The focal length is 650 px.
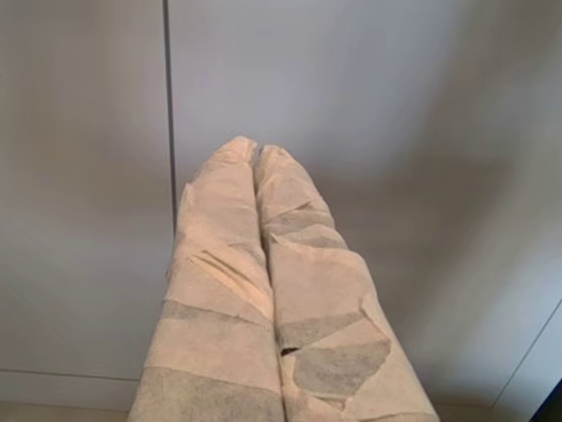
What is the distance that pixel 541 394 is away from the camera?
101.4 centimetres

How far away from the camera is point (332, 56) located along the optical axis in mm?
574

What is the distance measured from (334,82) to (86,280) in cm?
42.3

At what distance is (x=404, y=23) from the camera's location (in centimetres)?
55.2

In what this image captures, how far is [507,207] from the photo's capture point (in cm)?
72.4

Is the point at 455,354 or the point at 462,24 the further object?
the point at 455,354

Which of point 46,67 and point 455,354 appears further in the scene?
point 455,354

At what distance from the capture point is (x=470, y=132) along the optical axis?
2.116ft

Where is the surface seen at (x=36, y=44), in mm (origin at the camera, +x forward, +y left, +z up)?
(547, 218, 149)

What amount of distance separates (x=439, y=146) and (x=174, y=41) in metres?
0.280

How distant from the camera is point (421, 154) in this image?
664mm

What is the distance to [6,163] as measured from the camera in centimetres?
65.2

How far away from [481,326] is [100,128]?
56.4cm

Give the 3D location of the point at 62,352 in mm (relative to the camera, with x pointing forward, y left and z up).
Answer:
(950, 335, -216)

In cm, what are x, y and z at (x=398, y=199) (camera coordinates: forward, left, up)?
(71.0, -12.2, 1.3)

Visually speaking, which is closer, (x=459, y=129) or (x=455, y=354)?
(x=459, y=129)

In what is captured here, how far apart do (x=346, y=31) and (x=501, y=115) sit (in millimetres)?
180

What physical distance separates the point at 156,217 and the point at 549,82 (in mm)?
416

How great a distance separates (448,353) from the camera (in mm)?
940

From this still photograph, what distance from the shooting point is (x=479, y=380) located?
3.254ft

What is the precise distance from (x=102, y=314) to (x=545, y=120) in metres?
0.591
